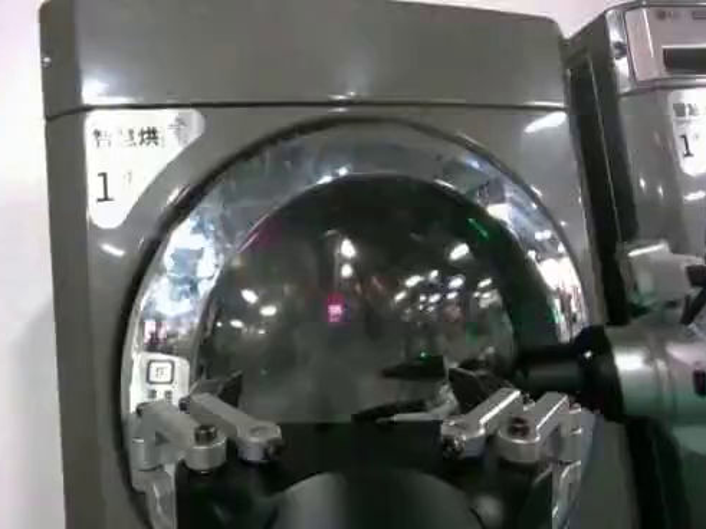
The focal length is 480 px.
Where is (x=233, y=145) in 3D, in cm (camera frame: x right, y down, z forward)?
(-14.0, -13.9, 55.1)

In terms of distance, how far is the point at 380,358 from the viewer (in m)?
0.586

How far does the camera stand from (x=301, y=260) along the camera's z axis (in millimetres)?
581

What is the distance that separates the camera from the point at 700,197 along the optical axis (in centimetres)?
67.0

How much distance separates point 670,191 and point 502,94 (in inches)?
10.56

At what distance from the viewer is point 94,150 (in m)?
0.520

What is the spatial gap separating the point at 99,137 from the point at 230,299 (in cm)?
23.6

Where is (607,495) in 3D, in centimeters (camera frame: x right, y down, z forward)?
(35.1, 31.9, 66.5)

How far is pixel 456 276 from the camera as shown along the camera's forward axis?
0.625 m

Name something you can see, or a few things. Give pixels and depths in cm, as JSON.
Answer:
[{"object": "door", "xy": [357, 302], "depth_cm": 59.1}]

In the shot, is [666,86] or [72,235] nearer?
[72,235]

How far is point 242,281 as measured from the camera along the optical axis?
555mm

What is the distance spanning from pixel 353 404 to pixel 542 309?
0.265m

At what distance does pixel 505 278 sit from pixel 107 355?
0.489 m

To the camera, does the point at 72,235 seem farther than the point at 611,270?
No

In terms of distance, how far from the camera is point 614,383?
33.7cm

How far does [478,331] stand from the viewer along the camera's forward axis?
24.31 inches
